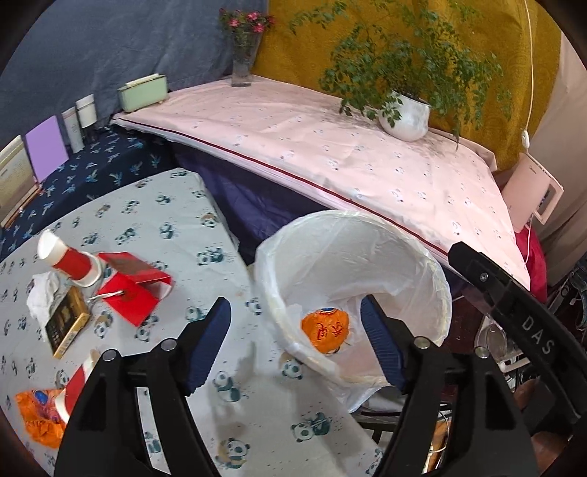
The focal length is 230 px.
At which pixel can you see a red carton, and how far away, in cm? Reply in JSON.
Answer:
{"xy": [136, 290], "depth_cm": 22.4}

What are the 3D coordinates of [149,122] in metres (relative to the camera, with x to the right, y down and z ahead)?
(-0.435, -0.346, 0.507)

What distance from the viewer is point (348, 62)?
0.470 meters

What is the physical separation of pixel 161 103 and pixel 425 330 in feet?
3.406

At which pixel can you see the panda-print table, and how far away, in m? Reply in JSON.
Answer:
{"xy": [176, 227], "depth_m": 0.301}

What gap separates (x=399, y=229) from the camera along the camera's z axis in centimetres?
32.1

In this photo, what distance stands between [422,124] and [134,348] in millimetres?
790

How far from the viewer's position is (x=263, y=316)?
0.228m

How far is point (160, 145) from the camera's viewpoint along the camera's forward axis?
62.9 cm

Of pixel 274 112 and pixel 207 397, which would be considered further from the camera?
pixel 274 112

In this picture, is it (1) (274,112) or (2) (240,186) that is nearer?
(1) (274,112)

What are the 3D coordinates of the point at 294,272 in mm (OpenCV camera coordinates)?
(0, 58, 384)

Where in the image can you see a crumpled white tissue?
(40, 297)

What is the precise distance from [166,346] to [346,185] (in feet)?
1.099

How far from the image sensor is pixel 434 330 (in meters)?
0.231

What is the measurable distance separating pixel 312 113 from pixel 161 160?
0.537 meters

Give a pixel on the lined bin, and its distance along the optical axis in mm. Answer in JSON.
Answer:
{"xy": [432, 272], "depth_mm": 284}

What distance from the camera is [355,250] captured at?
38.5cm

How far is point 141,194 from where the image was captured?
1.126ft

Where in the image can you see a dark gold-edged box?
(68, 326)

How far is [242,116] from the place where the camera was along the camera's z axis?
55.1 centimetres

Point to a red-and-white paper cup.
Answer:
[70, 262]
